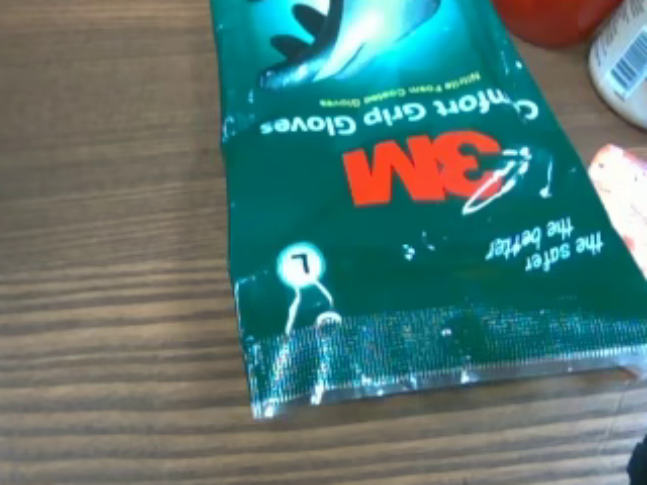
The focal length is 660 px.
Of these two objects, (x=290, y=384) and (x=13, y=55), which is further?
(x=13, y=55)

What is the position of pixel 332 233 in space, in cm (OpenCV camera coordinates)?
(0.3, -0.3, 22.5)

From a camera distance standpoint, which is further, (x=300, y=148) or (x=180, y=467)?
(x=300, y=148)

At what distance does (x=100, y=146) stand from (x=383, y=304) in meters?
0.131

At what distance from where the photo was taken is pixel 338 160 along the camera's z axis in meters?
0.242

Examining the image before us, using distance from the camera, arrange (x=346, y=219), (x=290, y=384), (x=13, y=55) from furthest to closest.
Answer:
(x=13, y=55), (x=346, y=219), (x=290, y=384)

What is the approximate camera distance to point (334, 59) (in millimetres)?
273

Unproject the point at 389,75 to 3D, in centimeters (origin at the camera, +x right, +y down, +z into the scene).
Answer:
(2.6, -6.8, 26.8)

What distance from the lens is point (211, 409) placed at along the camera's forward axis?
218 mm

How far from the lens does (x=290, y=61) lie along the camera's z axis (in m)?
0.271

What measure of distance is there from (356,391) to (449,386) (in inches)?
1.61

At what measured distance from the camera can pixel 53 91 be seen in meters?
0.267

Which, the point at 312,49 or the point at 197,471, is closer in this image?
the point at 197,471

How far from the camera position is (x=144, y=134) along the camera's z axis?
264mm

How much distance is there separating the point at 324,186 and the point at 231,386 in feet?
0.252

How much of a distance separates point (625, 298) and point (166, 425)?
15.8 cm

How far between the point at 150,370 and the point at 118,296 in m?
0.030

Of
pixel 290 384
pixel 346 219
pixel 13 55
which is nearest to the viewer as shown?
pixel 290 384

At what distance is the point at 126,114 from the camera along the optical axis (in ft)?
0.877

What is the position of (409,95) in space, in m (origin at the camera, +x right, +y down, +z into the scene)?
(0.033, -0.058, 0.261)

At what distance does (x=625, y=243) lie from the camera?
0.799 feet

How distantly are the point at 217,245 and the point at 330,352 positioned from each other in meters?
0.066

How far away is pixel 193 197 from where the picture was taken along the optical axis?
0.254 meters
